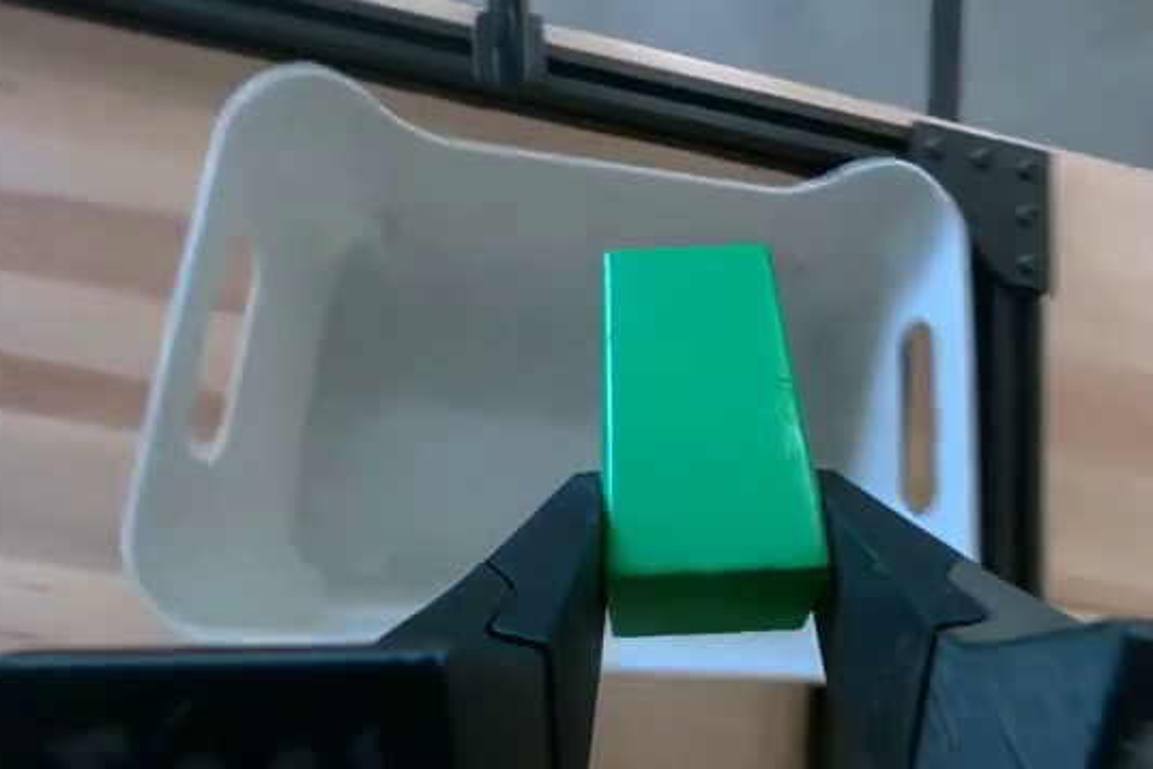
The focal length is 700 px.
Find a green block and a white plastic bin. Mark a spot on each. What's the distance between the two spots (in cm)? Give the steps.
Green block: pixel (709, 477), depth ~ 9.9 cm
White plastic bin: pixel (413, 415), depth ~ 24.0 cm
Difference in the image plane ~ 8.6 cm
Depth difference = 24.0 - 9.9 = 14.1 cm
Straight-line distance = sqrt(difference in the image plane**2 + depth difference**2) = sqrt(8.6**2 + 14.1**2) = 16.5 cm
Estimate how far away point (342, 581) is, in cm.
22.7
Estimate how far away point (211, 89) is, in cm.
25.5
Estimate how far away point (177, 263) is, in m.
0.240
